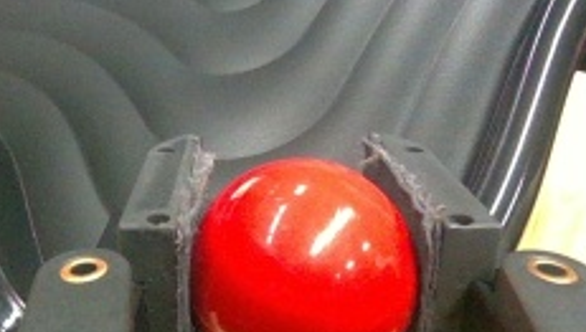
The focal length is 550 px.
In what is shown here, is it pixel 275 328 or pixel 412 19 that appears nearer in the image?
pixel 275 328

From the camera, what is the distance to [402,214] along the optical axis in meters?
0.090

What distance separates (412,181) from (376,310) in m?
0.025

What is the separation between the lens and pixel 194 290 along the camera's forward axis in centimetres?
8.1

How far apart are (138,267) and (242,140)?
0.094 meters

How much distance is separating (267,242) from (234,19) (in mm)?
135

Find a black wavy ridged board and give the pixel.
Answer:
(229, 1)

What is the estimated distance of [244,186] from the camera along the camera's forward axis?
0.084 meters

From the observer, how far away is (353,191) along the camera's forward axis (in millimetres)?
83

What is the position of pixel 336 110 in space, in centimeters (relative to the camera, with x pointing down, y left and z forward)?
(-1.7, -1.2, 16.9)

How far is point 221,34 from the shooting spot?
19.0cm

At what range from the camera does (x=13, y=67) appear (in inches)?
7.52

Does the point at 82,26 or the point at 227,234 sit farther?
the point at 82,26

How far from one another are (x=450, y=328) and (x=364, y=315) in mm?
17

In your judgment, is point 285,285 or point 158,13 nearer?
point 285,285

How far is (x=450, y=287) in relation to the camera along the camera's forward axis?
8.1 cm

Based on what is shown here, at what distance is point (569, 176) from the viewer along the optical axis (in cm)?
38.7

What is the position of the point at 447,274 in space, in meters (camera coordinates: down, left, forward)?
(0.015, -0.021, 0.080)
